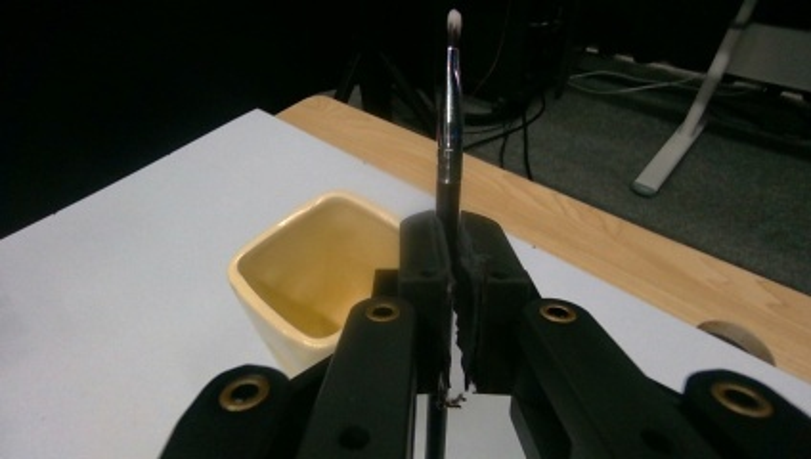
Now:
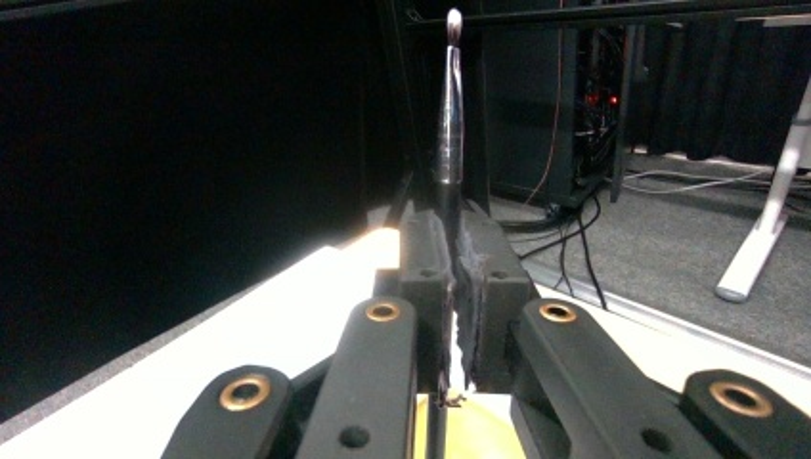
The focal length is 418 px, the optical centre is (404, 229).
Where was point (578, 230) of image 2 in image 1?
[521, 125]
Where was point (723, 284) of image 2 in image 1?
[639, 179]
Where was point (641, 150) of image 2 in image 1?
[593, 49]
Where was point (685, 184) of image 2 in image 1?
[626, 86]
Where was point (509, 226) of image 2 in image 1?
hidden
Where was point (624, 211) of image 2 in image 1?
[566, 109]
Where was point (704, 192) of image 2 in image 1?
[642, 94]
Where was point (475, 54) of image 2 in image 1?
out of view
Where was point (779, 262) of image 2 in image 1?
[690, 163]
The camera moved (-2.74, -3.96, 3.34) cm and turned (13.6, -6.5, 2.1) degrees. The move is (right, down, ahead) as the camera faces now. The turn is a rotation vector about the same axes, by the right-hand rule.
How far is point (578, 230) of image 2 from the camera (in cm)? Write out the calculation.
Same point in image 1: (521, 125)
Lens distortion: small
Without the rotation = (521, 125) rotated by (-13.6, 6.5, -2.1) degrees = (567, 219)
Disparity in x = 567 - 578 = -11 px
Pixels from centre = 567 - 404 = 163 px
Depth = (focal length * move right - pixels from centre * move ahead) / disparity = (418 * (-2.74) - 163 * 3.34) / (-11) = (-1145.32 - 544.42) / (-11) = -1689.74 / (-11) = 153.6 cm
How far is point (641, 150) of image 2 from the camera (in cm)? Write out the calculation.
Same point in image 1: (593, 49)
Lens distortion: small
Without the rotation = (593, 49) rotated by (-13.6, 6.5, -2.1) degrees = (632, 144)
Disparity in x = 632 - 641 = -9 px, too small to triangulate
Depth by eye ≈ 196.0 cm
